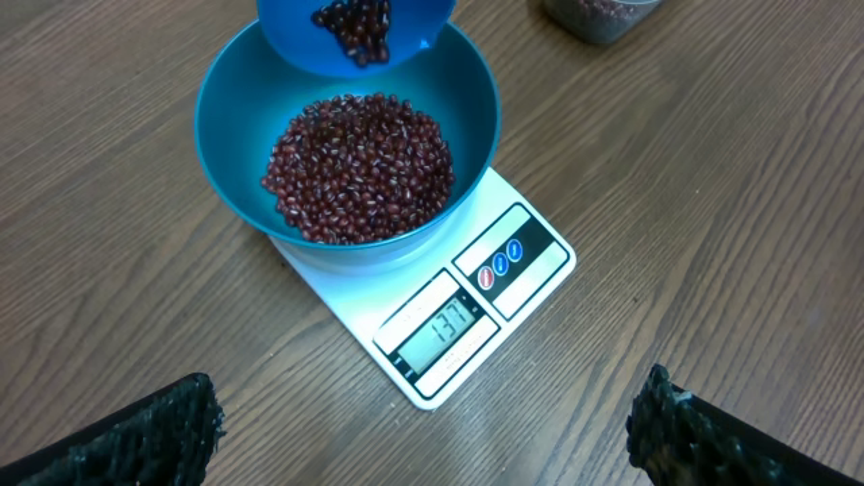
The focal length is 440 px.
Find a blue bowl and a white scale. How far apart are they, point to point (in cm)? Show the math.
Blue bowl: at (257, 93), depth ~ 27.7 cm
White scale: at (429, 305), depth ~ 29.1 cm
Offset across the image ~ 17.5 cm
Depth offset = 29.1 - 27.7 = 1.4 cm
Total distance = sqrt(offset across the image**2 + depth offset**2) = sqrt(17.5**2 + 1.4**2) = 17.6 cm
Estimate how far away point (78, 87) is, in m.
0.361
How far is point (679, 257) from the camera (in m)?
0.330
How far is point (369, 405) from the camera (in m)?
0.285
